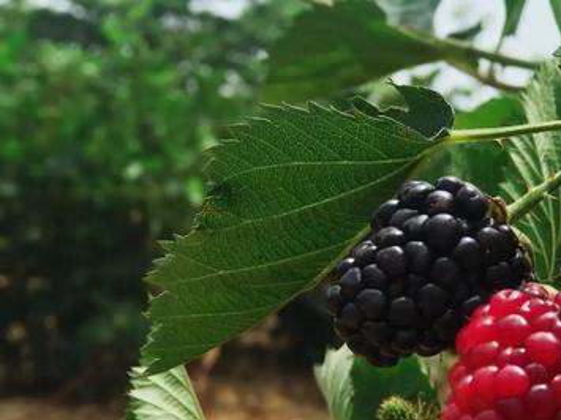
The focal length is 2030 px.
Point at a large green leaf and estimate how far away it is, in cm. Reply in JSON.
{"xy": [274, 221], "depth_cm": 27.9}
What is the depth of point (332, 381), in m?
0.368
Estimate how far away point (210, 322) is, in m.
0.283
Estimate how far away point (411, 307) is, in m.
0.263
